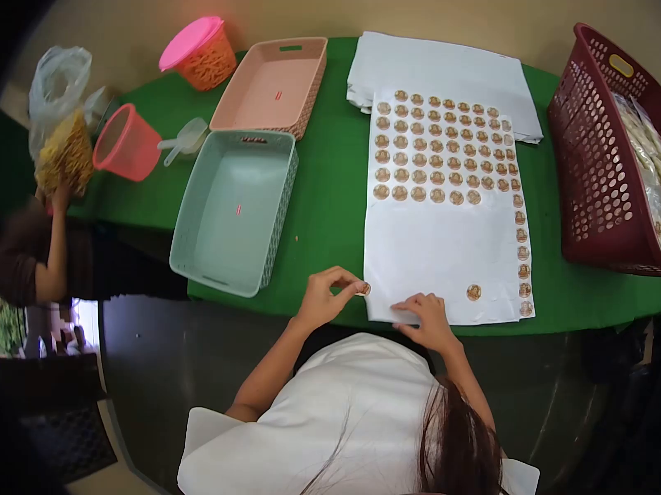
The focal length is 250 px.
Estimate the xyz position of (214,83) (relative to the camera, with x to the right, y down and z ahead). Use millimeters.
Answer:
(-394, -514, 629)

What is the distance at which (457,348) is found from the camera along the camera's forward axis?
0.35 m

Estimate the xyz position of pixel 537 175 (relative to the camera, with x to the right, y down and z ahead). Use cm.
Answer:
(47.0, -16.7, 42.0)

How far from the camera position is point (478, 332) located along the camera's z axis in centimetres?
42.2

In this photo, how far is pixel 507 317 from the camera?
381mm

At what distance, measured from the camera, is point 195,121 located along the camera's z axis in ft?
1.75

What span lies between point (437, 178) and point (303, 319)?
372mm

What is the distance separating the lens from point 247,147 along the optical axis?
52.4 cm

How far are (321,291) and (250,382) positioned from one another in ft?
0.60

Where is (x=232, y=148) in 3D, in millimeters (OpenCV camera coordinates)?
(-234, -226, 530)

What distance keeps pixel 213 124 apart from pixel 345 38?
1.397 ft

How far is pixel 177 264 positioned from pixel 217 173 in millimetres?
228

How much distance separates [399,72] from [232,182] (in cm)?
49.0

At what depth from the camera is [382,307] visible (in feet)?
1.42

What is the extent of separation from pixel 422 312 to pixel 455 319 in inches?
3.14

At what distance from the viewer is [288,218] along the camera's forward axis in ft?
1.68

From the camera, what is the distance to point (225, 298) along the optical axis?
1.694 ft

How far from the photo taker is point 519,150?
434 mm
